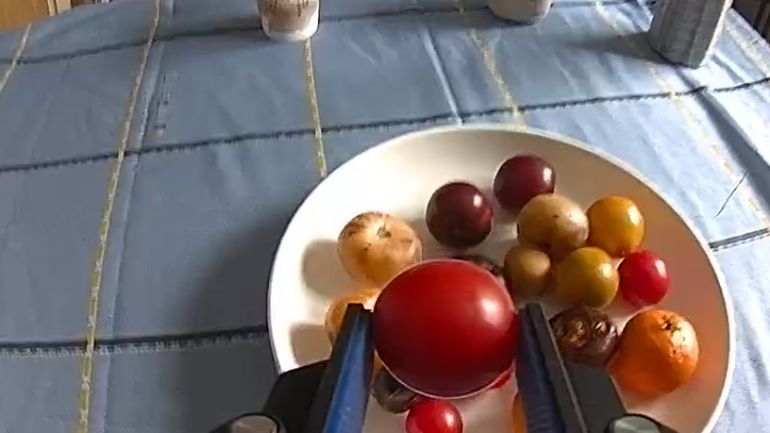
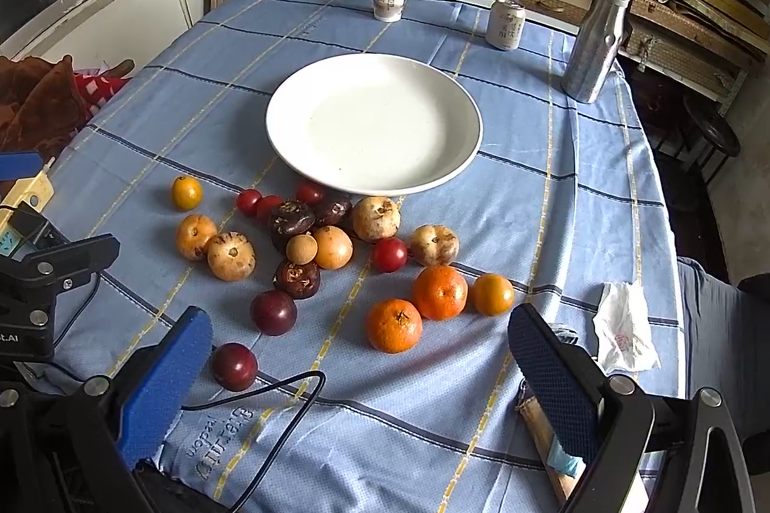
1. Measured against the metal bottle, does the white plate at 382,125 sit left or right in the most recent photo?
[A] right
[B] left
[B] left
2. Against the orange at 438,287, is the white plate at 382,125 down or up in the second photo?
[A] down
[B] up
[B] up
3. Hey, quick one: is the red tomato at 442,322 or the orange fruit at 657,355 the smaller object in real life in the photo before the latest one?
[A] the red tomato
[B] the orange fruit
[A] the red tomato
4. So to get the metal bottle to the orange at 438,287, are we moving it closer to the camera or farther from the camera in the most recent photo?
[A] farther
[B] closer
[B] closer
